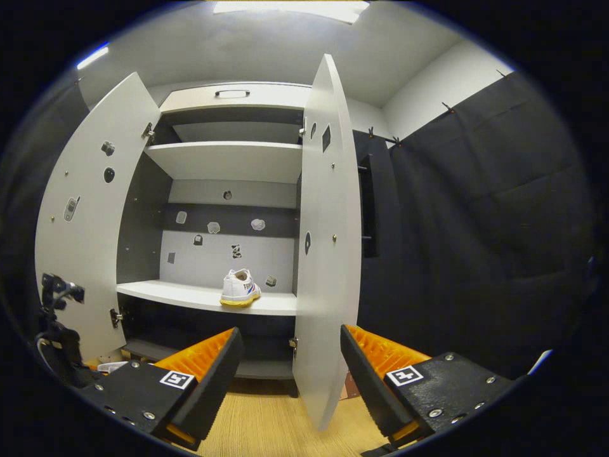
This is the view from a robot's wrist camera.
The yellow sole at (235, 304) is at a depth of 37 cm.
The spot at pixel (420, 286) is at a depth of 87 cm.
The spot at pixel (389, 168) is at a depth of 111 cm.
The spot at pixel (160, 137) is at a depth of 49 cm.
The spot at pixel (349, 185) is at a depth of 21 cm.
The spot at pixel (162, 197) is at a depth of 62 cm.
